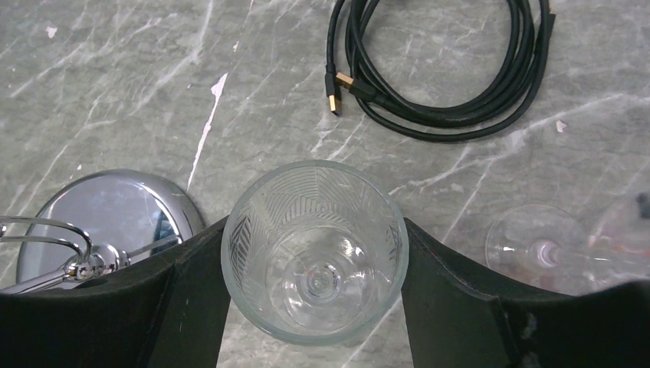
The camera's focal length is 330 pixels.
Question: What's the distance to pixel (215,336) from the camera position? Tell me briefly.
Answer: Pixel (215,336) has a depth from the camera of 11.5cm.

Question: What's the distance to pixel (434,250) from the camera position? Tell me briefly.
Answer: Pixel (434,250) has a depth from the camera of 10.3cm.

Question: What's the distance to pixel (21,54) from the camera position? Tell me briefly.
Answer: Pixel (21,54) has a depth from the camera of 30.4cm.

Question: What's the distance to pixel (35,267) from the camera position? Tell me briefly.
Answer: Pixel (35,267) has a depth from the camera of 24.7cm.

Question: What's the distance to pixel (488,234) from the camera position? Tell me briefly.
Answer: Pixel (488,234) has a depth from the camera of 23.1cm.

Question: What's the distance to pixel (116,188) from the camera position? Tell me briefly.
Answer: Pixel (116,188) has a depth from the camera of 24.7cm.

